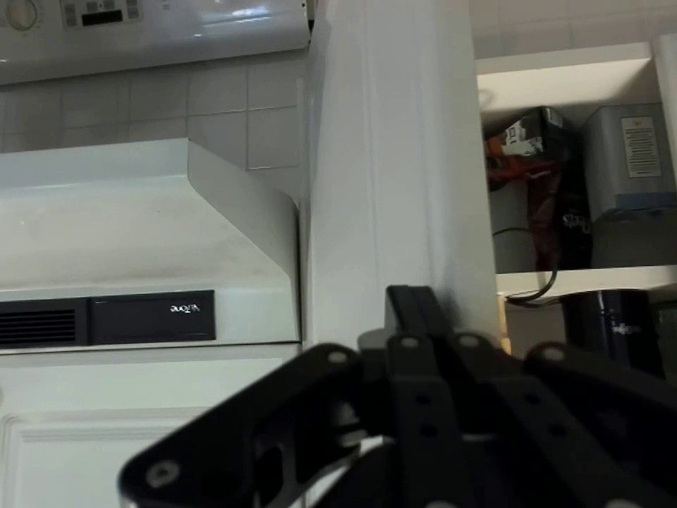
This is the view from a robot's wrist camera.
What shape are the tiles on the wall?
Square or rectangular

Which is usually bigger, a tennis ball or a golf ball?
A tennis ball

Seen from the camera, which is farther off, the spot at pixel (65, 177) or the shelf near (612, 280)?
shelf near (612, 280)

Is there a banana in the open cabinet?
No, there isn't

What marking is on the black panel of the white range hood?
It has a small brand name in white lettering that appears upside down.

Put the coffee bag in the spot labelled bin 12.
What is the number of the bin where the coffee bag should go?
12

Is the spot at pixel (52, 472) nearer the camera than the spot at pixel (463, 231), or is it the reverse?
spot at pixel (463, 231)

